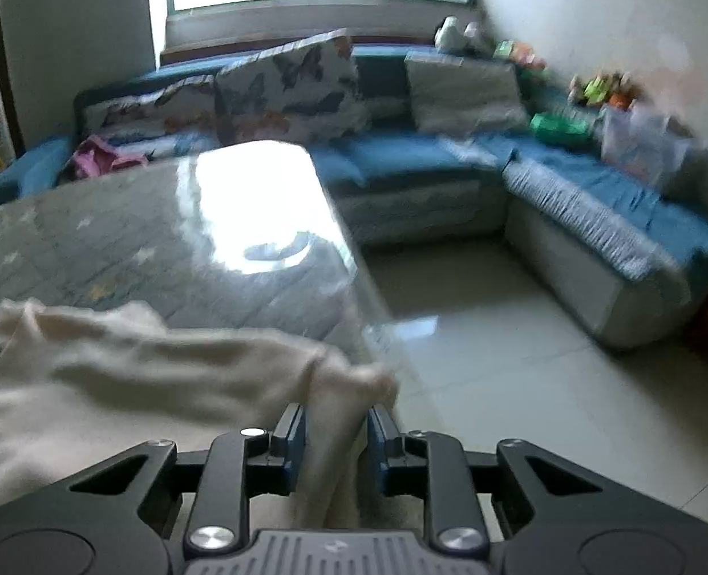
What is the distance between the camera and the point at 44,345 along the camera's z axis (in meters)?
0.20

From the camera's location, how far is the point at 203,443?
151 mm

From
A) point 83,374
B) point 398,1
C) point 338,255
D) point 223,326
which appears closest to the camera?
point 83,374

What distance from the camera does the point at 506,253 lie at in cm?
161.7

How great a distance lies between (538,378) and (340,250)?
3.174 ft

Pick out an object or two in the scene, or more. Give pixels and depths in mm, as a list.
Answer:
- tiled floor [508,351]: 1190 mm
- blue sofa [593,202]: 1181 mm

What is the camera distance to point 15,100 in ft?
4.62

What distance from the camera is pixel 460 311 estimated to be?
4.383 feet

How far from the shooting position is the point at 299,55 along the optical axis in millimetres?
1627

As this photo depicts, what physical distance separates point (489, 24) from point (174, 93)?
2.10 meters

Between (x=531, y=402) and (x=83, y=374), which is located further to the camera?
(x=531, y=402)

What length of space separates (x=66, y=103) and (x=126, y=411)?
2.09 m

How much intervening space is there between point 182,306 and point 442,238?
4.597ft

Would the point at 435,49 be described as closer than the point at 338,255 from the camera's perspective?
No

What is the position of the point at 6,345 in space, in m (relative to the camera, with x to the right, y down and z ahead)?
(-0.215, 0.033, 0.195)

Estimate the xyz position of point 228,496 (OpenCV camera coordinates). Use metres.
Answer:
(-0.022, 0.037, 0.066)

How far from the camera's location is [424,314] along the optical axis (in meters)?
1.32

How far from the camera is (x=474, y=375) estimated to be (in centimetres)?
111.6
